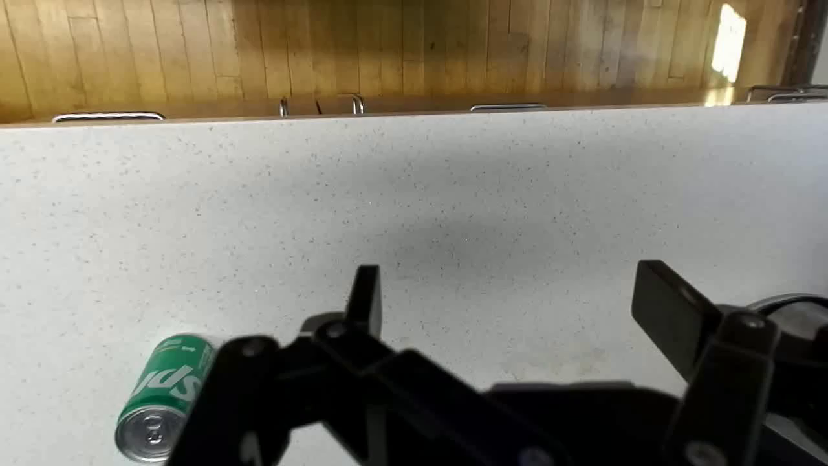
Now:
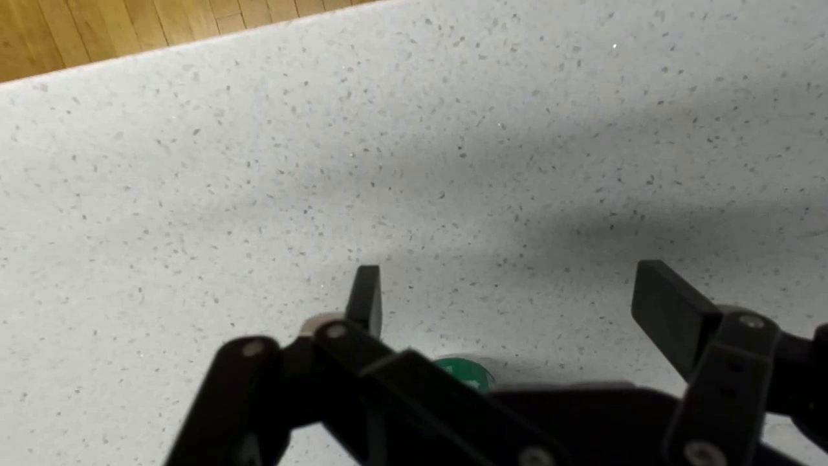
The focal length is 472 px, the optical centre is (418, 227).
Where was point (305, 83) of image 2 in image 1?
[97, 162]
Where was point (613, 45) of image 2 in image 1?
[288, 167]
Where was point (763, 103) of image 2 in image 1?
[371, 207]
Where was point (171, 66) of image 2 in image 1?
[4, 140]
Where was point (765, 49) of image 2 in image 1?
[370, 180]
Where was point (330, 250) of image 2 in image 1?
[107, 261]
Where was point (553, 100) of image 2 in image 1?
[254, 191]
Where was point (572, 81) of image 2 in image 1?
[265, 182]
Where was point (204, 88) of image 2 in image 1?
[26, 156]
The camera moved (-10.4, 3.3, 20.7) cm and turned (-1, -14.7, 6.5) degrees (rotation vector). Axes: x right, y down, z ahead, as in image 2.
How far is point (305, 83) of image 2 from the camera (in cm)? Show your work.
Same point in image 1: (97, 162)
Lens distortion: small
Without the rotation = (97, 162) rotated by (1, 14.7, -6.5) degrees = (245, 188)
Disparity in y = 188 - 83 = 105 px
Pixels from centre = 188 - 227 = -39 px
Depth = (focal length * move down - pixels from centre * move ahead) / disparity = (472 * 3.3 - (-39) * 20.7) / 105 = (1557.6 - (-807.3)) / 105 = 2364.9 / 105 = 22.5 cm
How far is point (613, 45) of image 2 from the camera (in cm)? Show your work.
Same point in image 1: (288, 167)
Lens distortion: small
Without the rotation = (288, 167) rotated by (1, 14.7, -6.5) degrees = (406, 169)
Disparity in x = 406 - 613 = -207 px
Pixels from centre = 406 - 418 = -12 px
Depth = (focal length * move right - pixels from centre * move ahead) / disparity = (472 * (-10.4) - (-12) * 20.7) / (-207) = (-4908.8 - (-248.4)) / (-207) = -4660.4 / (-207) = 22.5 cm
